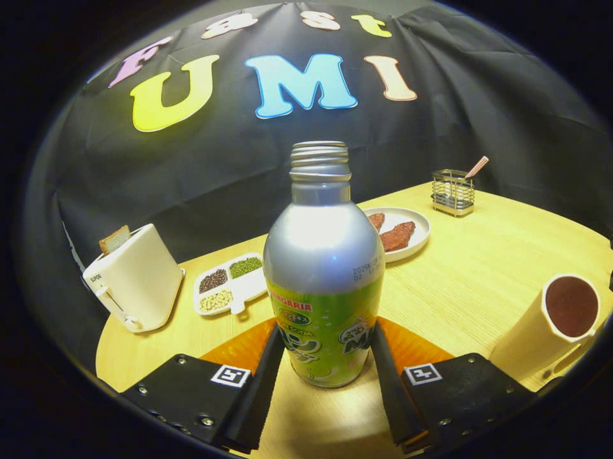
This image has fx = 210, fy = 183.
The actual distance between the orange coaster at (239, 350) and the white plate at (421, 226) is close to 37.4 centimeters.
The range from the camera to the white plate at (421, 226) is 35.4 centimeters.
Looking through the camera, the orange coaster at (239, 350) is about 9.2 centimeters away.
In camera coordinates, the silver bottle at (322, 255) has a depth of 8.2 centimeters.
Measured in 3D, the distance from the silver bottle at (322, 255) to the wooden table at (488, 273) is 29.1 centimeters.
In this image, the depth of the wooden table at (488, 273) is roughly 21.1 centimeters.
